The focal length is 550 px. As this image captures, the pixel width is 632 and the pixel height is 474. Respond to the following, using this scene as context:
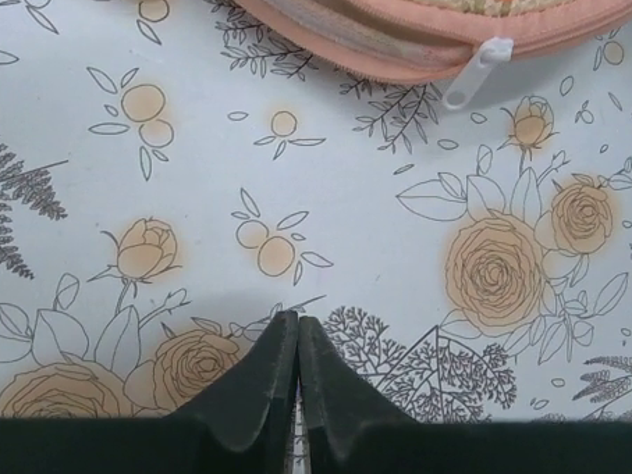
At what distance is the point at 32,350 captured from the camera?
15.0cm

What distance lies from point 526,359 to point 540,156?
2.86 inches

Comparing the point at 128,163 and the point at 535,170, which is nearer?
the point at 128,163

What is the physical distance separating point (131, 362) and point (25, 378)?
0.029 metres

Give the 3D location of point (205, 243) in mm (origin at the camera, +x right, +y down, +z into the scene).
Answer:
(-34, 2, 165)

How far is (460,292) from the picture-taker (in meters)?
0.186

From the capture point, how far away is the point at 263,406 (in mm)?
83

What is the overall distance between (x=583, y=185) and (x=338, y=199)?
9.5cm

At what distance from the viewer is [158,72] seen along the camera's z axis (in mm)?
165

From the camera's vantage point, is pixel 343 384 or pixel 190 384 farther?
pixel 190 384

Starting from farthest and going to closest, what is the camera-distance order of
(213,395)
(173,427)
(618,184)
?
1. (618,184)
2. (213,395)
3. (173,427)

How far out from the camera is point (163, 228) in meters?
0.162

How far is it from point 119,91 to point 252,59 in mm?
42

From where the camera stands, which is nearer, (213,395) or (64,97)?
(213,395)

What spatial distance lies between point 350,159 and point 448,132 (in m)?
0.037

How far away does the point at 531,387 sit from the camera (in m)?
0.191

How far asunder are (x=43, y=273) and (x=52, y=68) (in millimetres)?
59

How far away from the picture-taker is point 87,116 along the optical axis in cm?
15.9

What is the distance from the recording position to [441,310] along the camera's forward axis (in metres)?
0.184

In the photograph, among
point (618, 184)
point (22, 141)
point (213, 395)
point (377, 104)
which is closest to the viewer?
point (213, 395)

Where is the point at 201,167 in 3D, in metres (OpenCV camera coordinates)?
(-0.035, -0.021, 0.166)

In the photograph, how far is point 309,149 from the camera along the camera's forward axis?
176 millimetres

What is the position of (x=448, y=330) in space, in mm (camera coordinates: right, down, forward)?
(45, 32, 184)
